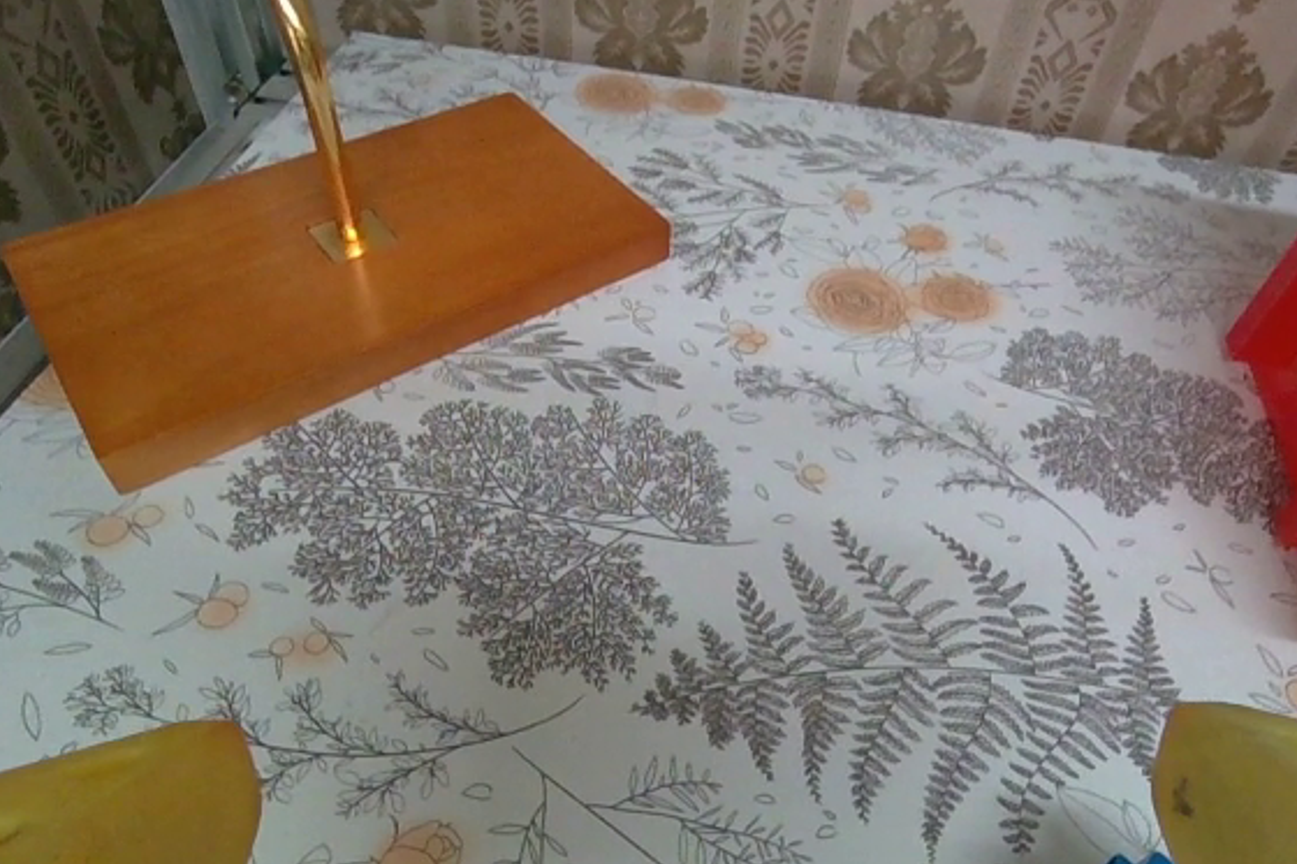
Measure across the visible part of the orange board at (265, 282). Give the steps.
Actual size ≈ 21.0 cm
Edges: (58, 373), (578, 147)
Size in the image = √((578 − 58)² + (373 − 147)²) = 567 px
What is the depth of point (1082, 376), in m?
0.341
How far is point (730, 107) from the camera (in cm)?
45.2
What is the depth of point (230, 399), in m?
0.282
